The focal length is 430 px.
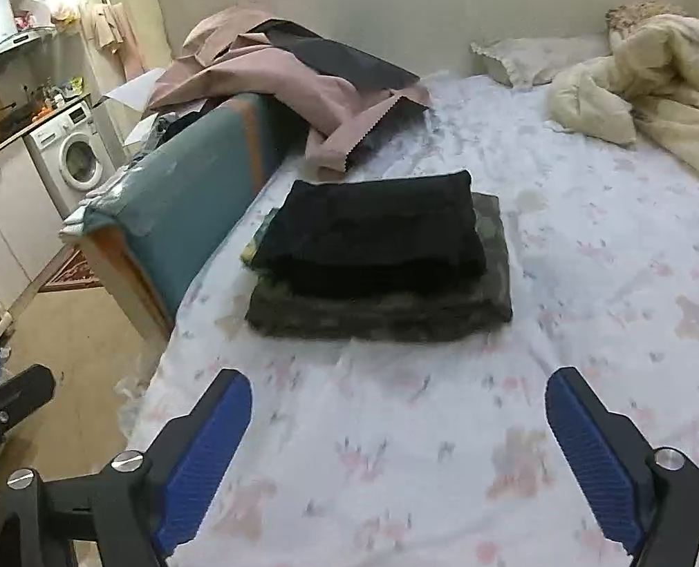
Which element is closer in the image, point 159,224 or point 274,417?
point 274,417

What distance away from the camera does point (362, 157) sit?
3.061 ft

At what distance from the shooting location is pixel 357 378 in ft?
1.518

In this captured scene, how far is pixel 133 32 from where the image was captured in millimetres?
2410

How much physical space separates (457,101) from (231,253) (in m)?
0.808

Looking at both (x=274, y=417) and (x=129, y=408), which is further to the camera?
(x=129, y=408)

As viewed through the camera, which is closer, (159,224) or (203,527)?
(203,527)

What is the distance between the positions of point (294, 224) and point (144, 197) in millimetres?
225

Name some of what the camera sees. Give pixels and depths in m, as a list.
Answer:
- teal footboard (193, 193): 0.650 m
- floral bed sheet (415, 457): 0.372 m
- folded camouflage garment (381, 315): 0.480 m

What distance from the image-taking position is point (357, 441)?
400 mm

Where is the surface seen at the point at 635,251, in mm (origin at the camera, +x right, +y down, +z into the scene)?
(375, -39, 470)

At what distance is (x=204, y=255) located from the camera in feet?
2.229

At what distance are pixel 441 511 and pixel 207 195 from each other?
23.59 inches

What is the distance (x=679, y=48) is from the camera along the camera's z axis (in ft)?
1.829

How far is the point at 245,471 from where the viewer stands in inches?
15.66

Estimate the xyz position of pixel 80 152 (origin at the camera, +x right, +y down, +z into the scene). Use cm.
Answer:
(-179.5, -81.2, 229.8)

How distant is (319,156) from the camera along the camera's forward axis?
2.723 ft

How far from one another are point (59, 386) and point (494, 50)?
1.981 m
